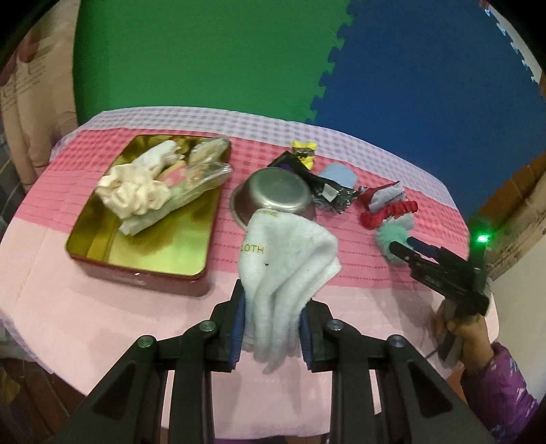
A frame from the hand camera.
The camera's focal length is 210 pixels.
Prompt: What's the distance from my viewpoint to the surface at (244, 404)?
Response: 0.149 meters.

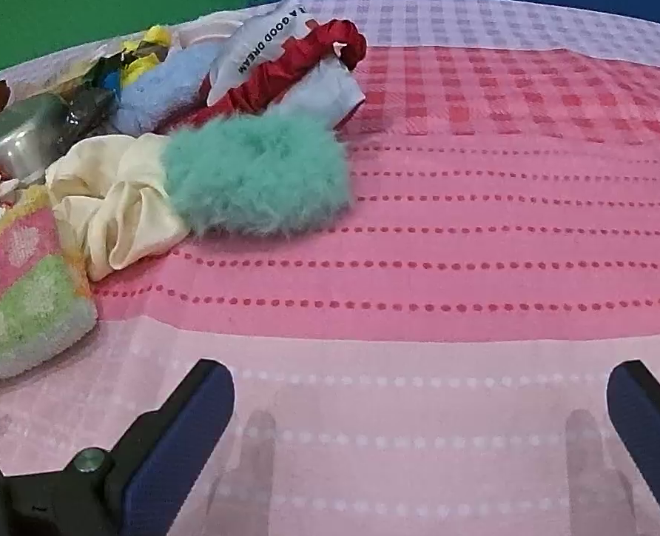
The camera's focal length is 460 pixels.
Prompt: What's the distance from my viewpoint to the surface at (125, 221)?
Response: 0.176 meters.

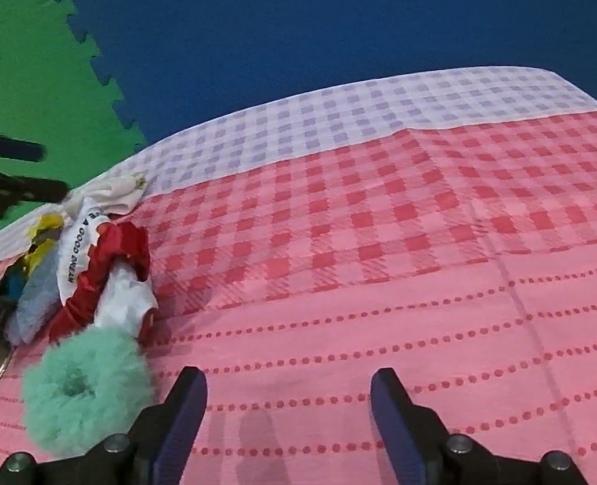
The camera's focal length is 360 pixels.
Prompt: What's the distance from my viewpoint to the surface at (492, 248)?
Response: 0.161 meters.

